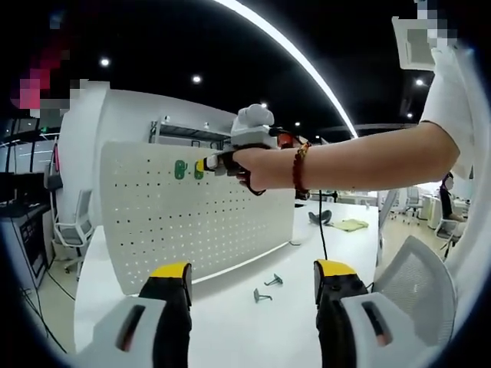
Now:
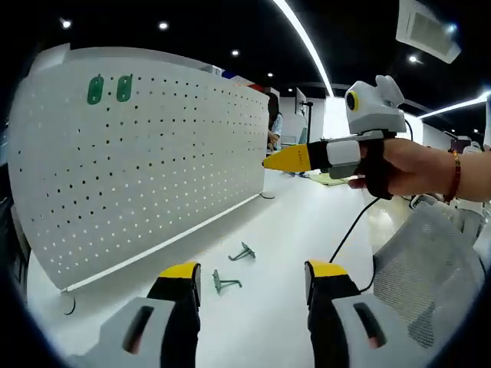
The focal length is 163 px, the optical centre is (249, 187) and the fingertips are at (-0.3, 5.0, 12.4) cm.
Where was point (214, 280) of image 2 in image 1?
[254, 294]
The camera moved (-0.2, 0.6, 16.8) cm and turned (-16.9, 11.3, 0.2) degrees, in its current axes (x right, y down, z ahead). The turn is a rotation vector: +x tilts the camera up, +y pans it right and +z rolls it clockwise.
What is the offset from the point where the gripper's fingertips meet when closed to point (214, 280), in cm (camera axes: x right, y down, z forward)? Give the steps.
In image 1: (254, 294)
Lens distortion: too large to triangulate
Depth by eye ≈ 23.3 cm
Right of the camera ≈ -5.9 cm
Down from the camera ≈ 15.3 cm
From the fingertips = (right, down, depth) - fingertips = (-5.9, 15.3, 23.3) - (-0.3, 5.0, 12.4) = (-5.6, 10.3, 10.9) cm
If I closed now, would that point be between the fingertips? no
